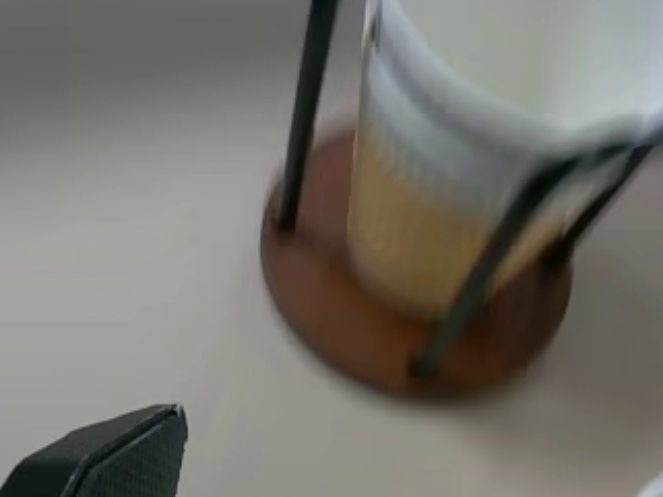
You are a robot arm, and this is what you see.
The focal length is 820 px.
which nearer the surface at column 484, row 203 or the surface at column 54, row 264 = The surface at column 484, row 203.
the surface at column 374, row 85 camera depth = 186 millimeters.
front-most of the surface at column 552, row 297, the surface at column 414, row 244 = The surface at column 414, row 244.
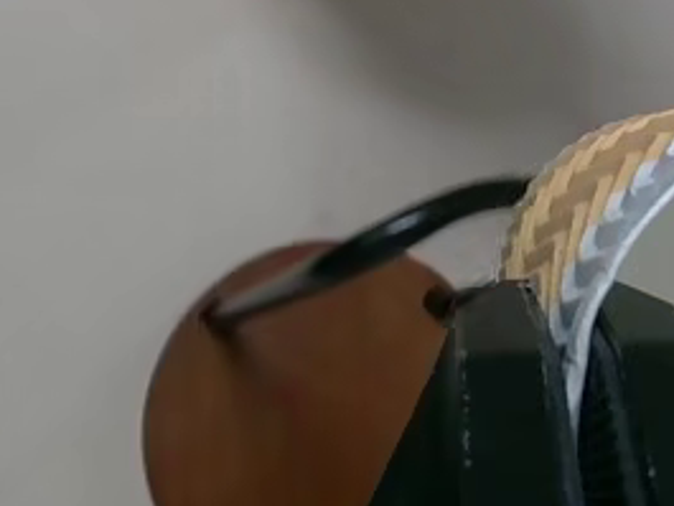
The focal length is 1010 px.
which nearer the surface at column 586, row 324 or the surface at column 288, row 369 = The surface at column 586, row 324.
the surface at column 242, row 502 camera depth = 273 millimeters.
front-most of the surface at column 400, row 476, the surface at column 52, row 250 = The surface at column 400, row 476.
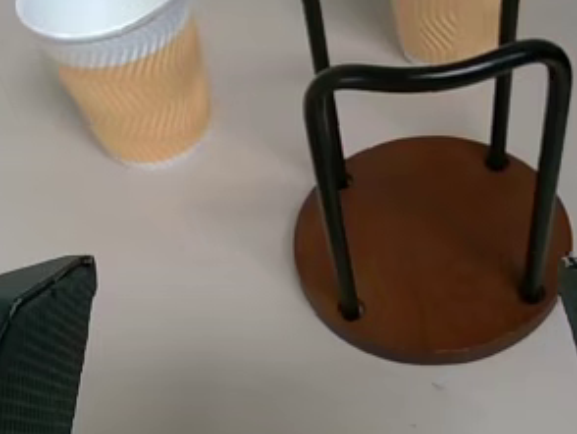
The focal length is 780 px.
which nearer the surface at column 232, row 154 or the surface at column 401, row 268 = The surface at column 401, row 268.
the surface at column 52, row 183 camera depth = 360 millimeters.
front-most of the surface at column 18, row 325, the surface at column 307, row 415 = The surface at column 18, row 325.
